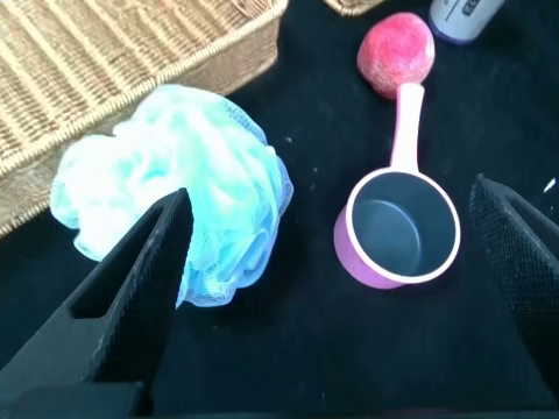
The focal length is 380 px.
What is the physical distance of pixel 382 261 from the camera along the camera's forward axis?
312mm

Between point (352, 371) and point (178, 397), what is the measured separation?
0.125 metres

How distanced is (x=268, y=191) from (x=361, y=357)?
153 mm

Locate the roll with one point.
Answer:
(465, 14)

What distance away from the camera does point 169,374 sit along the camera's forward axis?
0.266m

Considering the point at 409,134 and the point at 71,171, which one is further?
the point at 409,134

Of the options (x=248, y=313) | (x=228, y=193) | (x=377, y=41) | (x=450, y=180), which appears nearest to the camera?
(x=228, y=193)

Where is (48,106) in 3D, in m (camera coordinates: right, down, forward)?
(-0.189, -0.085, 0.318)

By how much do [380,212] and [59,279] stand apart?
25.5 centimetres

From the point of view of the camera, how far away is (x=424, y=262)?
30.2cm

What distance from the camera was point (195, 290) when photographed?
8.72 inches

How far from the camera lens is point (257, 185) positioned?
22.5 cm

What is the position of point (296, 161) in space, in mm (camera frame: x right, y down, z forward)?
(16, -43, 334)

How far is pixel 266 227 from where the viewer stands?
234 mm

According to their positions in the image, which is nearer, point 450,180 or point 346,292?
point 346,292

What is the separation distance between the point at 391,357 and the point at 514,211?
0.223 m

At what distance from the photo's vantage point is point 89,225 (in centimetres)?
22.0

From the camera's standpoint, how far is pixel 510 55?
41.1 cm
